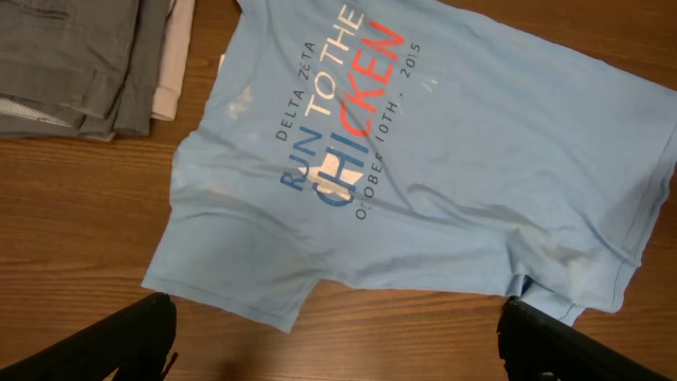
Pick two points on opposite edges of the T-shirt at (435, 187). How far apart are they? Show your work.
Actual span ≈ 65.6 cm
Opposite edges: (203, 119), (642, 249)
Span in the image = √((642 − 203)² + (249 − 119)²) = 458 px
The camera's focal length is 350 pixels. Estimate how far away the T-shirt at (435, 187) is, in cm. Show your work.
Distance from the camera = focal length × actual span ÷ span in the image = 350 × 65.6 ÷ 458 = 50.1 cm
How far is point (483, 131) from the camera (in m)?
0.496
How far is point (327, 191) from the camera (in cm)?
45.9
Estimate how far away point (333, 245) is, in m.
0.459
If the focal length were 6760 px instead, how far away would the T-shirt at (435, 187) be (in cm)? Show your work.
Distance from the camera = focal length × actual span ÷ span in the image = 6760 × 65.6 ÷ 458 = 968.2 cm
